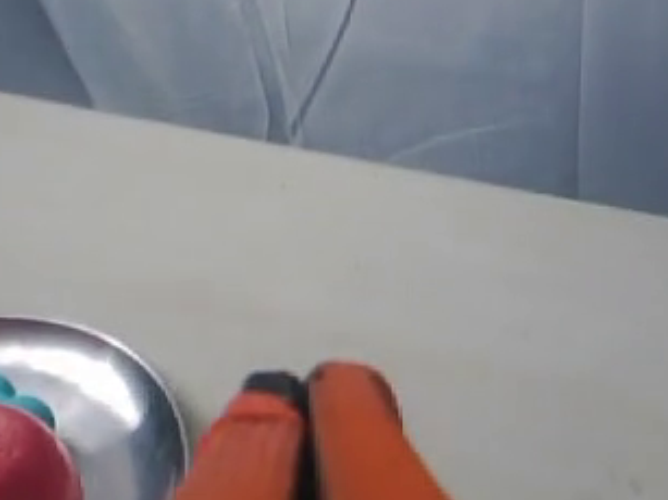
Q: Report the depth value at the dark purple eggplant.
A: Not visible.
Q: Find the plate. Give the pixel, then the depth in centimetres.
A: (116,388), 54 cm
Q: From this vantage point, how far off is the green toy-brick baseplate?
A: Green toy-brick baseplate not found.
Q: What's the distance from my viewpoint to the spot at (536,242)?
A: 63 cm.
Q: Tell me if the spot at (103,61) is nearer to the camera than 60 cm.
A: No.
